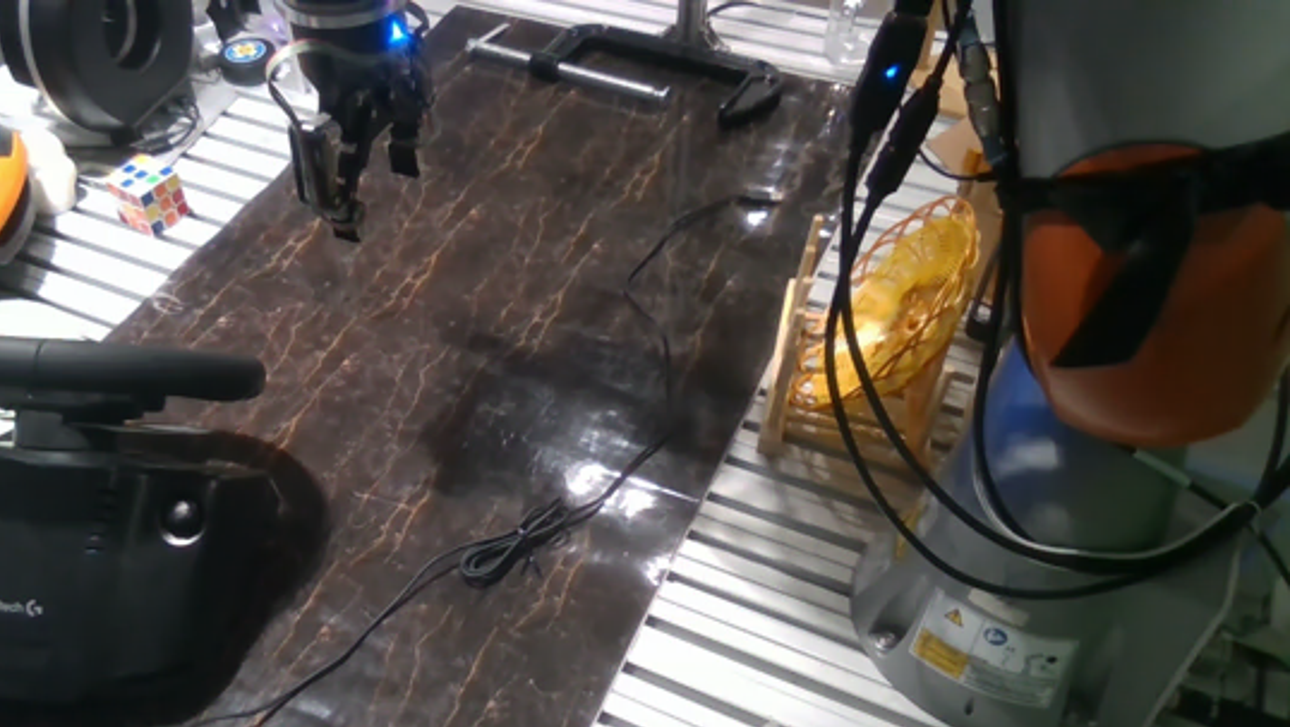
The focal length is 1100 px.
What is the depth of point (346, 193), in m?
0.767
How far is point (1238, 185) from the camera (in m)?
0.442
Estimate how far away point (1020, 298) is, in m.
0.514
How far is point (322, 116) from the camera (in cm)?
73.5
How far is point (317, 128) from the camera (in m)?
0.724
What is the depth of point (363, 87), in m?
0.720
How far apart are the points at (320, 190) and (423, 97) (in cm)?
13.3
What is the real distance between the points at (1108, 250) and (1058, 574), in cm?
24.9
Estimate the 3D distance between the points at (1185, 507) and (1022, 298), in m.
0.125
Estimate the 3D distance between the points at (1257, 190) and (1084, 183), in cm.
6.2
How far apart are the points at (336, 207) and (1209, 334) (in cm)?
53.3
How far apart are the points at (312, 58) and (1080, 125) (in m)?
0.459
